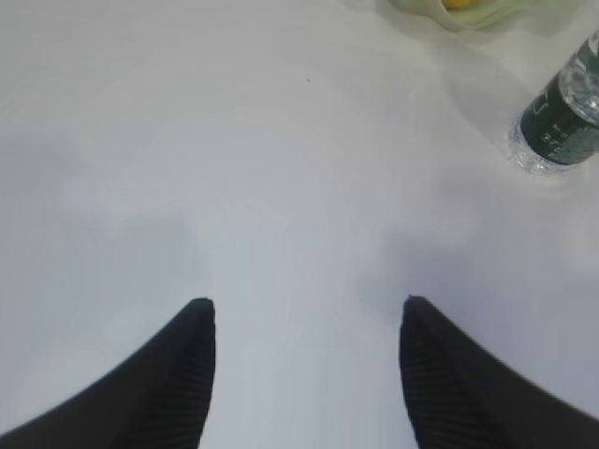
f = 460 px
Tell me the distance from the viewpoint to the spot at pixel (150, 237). 35.2 centimeters
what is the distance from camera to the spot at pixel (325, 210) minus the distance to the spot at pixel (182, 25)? -5.7 centimeters
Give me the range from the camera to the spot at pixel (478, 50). 41.7 centimeters
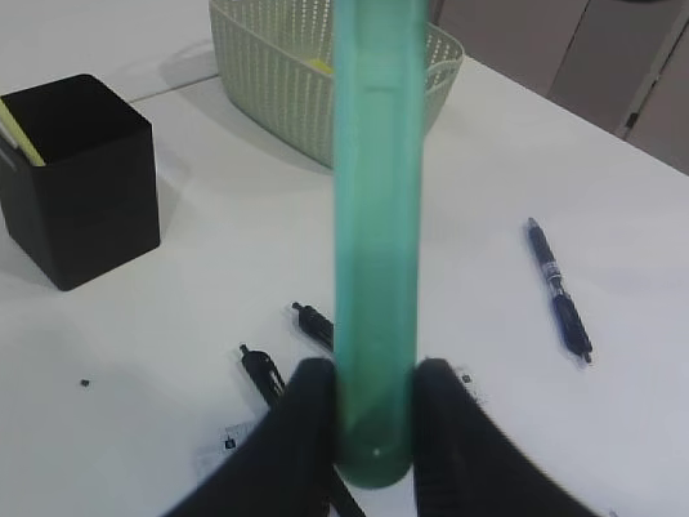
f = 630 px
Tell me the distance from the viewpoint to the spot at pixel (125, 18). 67.5 centimeters
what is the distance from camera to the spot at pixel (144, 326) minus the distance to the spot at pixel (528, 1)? -117.1 centimeters
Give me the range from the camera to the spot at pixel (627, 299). 48.3 centimeters
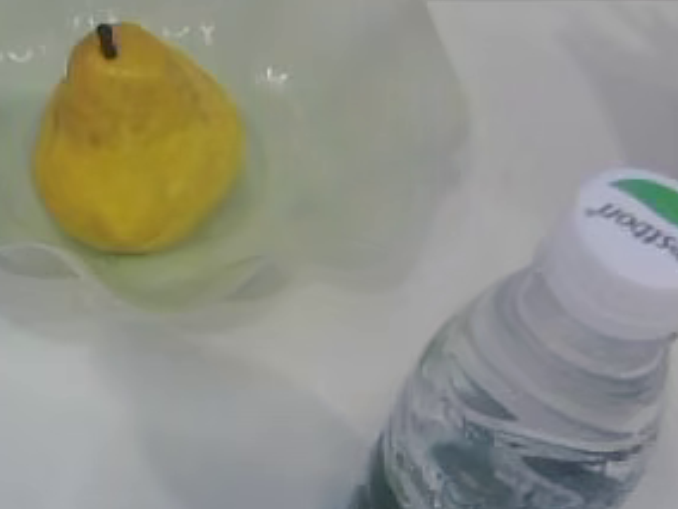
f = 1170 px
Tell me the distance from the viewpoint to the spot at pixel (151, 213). 38.6 centimeters
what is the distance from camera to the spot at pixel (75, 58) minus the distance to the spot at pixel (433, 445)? 8.8 centimeters
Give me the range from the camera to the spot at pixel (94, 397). 38.2 centimeters
